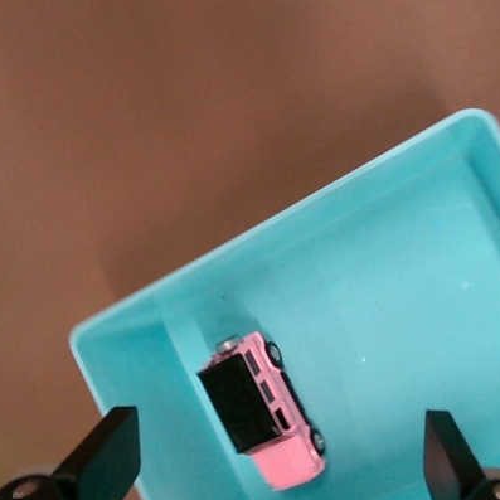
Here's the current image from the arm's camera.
Query: How much further along its pointing direction must the tool tip go to reach the level of the pink jeep toy?
[1] 19.0 cm [2] 28.4 cm [3] 42.5 cm
Result: [1] 19.0 cm
Query: The gripper must shift which way to line up with the pink jeep toy, left or right?
[1] left [2] right
Result: [1] left
